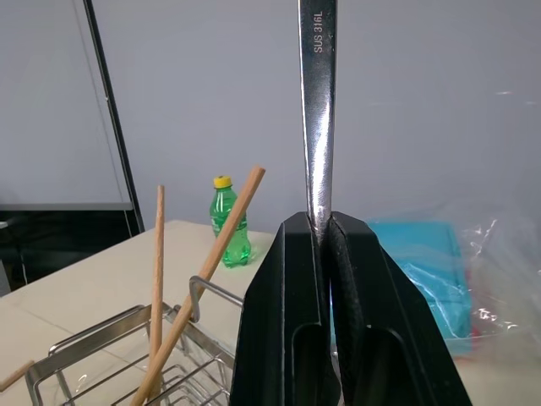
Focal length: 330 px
Measure the point at [233, 220] to the point at [102, 97], straight line. Answer in cm. Format: JSON
Answer:
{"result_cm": 91.5}
Measure the point at [233, 260] to the point at [308, 163], straight line. Answer in cm. Format: JSON
Answer:
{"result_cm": 52.2}
Need depth of the point at [483, 236] from the camera. Answer in cm. Format: JSON
Answer:
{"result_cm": 39.3}
Please report the distance between the lens and the point at [102, 97]. Answer in cm. Format: JSON
Answer:
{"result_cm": 96.4}
Tell me how far into the scene the point at [308, 163] sits, measured from the camera. Answer in cm. Format: JSON
Answer:
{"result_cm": 9.4}
distance from camera to the point at [29, 375]? Answer in cm. Format: JSON
Answer:
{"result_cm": 20.2}
Distance of the point at [233, 260] from the lens? Answer in cm. Format: JSON
Answer:
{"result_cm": 59.8}
Please tell me the depth of the point at [233, 220] as seen from the camera. Answer in cm. Format: JSON
Answer:
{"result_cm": 23.6}
